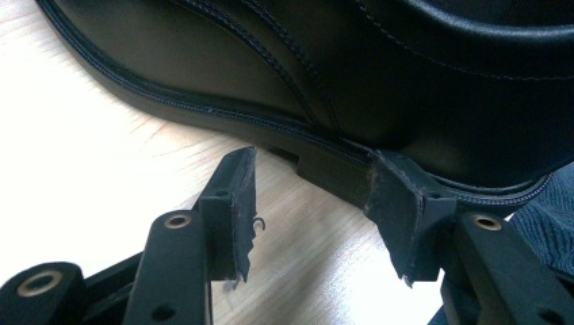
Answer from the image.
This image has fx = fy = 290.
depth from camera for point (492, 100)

8 cm

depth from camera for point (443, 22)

7 cm

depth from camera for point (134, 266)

7 cm

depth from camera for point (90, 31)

12 cm

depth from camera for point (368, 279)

12 cm

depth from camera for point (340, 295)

12 cm

